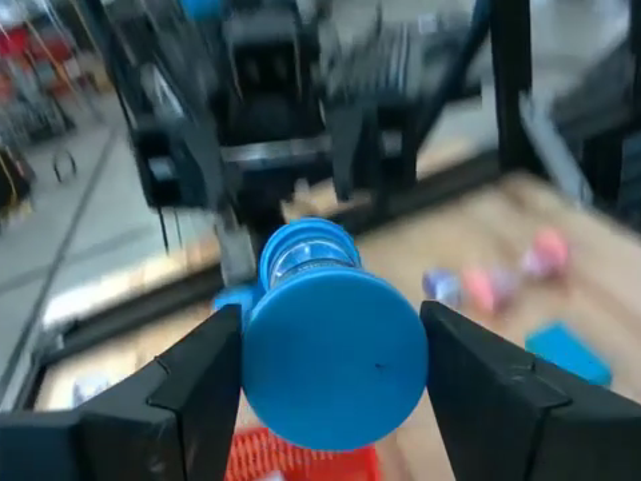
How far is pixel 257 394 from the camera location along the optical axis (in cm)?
9.3

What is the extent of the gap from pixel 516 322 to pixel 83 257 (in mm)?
2804

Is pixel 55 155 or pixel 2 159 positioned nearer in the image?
pixel 2 159

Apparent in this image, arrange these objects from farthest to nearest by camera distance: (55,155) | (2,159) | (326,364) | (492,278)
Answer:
(55,155) → (2,159) → (492,278) → (326,364)

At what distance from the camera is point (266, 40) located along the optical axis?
26.5 centimetres

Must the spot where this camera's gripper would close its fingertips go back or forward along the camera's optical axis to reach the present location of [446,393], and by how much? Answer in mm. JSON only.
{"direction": "back", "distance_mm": 21}

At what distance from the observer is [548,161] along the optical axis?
1.839ft

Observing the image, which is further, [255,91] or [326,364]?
[255,91]

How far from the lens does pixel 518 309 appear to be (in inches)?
17.20

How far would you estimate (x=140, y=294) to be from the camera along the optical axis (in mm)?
621

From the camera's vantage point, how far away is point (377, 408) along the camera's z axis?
9.6 centimetres

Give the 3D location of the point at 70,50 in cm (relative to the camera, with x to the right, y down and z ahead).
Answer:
(-258.2, -196.4, 428.6)

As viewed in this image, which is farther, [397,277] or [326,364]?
[397,277]

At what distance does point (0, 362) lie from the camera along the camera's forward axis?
6.650 feet

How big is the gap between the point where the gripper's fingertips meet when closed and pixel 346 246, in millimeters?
28

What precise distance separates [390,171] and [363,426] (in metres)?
0.220

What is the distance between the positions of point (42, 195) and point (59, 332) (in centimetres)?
389.0

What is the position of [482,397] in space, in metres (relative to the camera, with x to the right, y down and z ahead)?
(0.028, 0.027, 0.075)

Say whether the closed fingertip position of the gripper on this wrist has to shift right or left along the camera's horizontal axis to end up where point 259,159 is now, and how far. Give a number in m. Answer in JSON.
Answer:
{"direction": "left", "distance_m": 0.044}

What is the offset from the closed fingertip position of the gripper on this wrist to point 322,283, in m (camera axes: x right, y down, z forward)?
(-0.003, -0.011, -0.019)

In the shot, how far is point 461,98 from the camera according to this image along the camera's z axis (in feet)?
1.766

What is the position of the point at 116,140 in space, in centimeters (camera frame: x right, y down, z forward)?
(-215.7, -105.3, 444.4)

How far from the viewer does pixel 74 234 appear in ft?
9.772

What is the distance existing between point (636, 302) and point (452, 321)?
16.09 inches

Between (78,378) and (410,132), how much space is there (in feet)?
1.563

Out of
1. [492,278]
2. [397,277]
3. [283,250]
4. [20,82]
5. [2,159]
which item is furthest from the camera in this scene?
[20,82]

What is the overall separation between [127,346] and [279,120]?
42.4 cm
